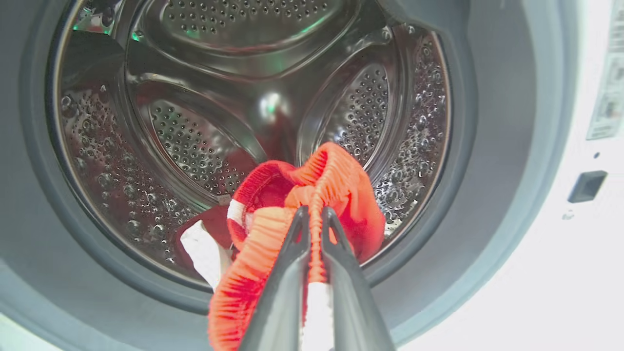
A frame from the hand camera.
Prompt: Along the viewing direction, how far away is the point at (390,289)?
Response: About 18.5 cm.

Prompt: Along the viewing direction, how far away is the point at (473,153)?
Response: About 14.2 cm.

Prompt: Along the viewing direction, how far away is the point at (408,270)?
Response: About 18.2 cm.

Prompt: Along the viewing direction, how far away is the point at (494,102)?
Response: About 12.2 cm.

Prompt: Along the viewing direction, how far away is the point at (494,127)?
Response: About 12.7 cm.

